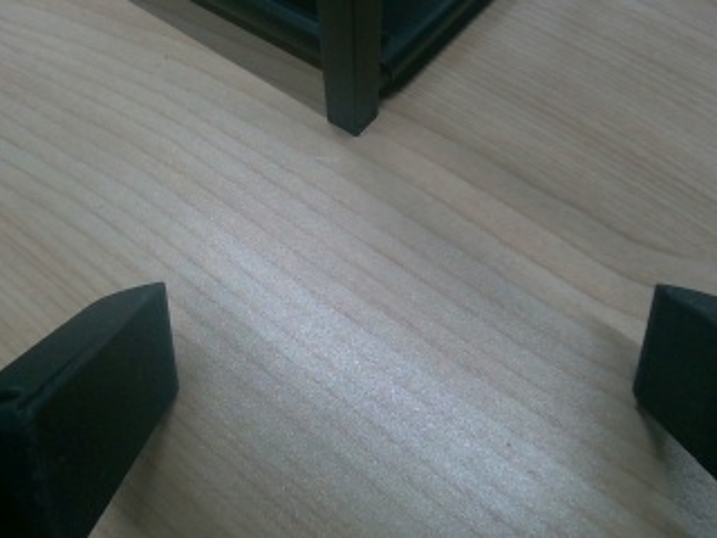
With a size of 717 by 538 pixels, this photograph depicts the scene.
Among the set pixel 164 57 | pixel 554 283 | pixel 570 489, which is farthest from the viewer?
pixel 164 57

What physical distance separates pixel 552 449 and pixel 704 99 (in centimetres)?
11.7

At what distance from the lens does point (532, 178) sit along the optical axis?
131 mm

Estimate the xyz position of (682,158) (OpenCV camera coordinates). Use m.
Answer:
(0.090, -0.031, 0.134)

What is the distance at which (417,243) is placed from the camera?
122 millimetres

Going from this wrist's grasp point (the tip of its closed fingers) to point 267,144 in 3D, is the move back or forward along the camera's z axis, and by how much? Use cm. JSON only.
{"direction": "forward", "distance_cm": 2.5}

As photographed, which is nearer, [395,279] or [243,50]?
[395,279]

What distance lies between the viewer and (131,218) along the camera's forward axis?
12.7cm

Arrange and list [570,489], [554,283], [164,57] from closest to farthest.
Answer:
1. [570,489]
2. [554,283]
3. [164,57]

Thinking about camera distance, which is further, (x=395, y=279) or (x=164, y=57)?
(x=164, y=57)

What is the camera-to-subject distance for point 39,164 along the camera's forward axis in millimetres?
136

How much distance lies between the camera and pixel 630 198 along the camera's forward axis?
5.04 inches

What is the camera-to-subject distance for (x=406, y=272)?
118mm

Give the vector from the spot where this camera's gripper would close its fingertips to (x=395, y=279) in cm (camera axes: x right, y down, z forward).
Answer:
(0.0, -0.4, 0.5)

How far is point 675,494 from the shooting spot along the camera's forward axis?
0.096 m

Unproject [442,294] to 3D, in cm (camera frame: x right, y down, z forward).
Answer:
(2.0, 0.6, 11.6)

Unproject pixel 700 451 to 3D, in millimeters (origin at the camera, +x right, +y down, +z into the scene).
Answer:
(53, 28, 75)

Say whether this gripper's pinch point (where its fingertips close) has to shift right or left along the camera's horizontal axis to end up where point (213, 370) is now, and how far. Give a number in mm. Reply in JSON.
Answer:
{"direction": "left", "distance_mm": 41}

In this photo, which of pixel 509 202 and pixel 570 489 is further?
pixel 509 202

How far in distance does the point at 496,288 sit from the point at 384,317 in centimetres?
2.8

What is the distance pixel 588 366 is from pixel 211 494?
3.31 inches

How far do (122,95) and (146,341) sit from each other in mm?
103

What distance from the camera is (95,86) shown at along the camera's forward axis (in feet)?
0.492

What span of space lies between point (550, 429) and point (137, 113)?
0.457 feet

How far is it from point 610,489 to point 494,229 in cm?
6.3

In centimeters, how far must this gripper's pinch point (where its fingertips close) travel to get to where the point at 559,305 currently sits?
3.8

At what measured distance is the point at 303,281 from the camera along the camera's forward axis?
4.64 inches
